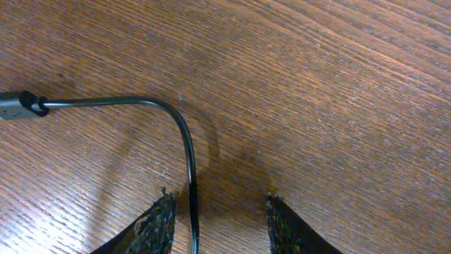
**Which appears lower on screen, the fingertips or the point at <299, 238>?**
In the image, the point at <299, 238> appears lower than the fingertips.

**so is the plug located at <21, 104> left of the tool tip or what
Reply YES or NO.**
YES.

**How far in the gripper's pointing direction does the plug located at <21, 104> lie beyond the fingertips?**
0.021 m ahead.

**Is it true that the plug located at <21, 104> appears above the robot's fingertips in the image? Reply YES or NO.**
YES.

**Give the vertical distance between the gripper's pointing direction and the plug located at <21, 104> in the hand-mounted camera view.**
Looks like 0.038 m up.

